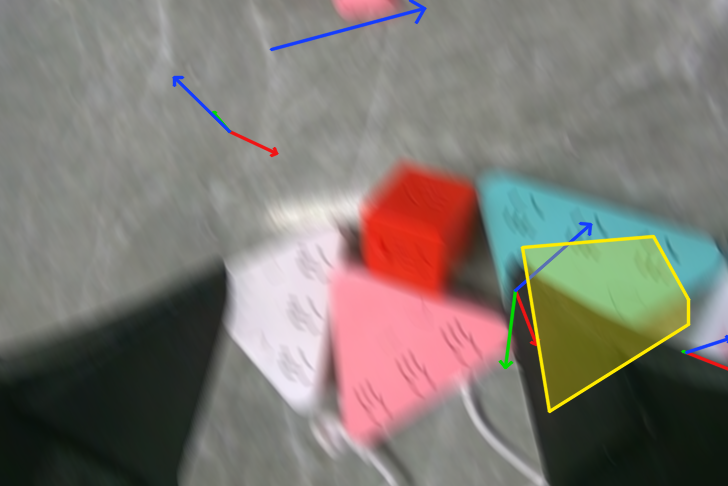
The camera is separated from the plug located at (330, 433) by 383 mm.
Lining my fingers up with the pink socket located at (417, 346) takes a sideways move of 29 mm right.
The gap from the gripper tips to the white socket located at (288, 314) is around 254 mm.
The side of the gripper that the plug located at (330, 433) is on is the left.
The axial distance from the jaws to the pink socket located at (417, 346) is 71 mm.
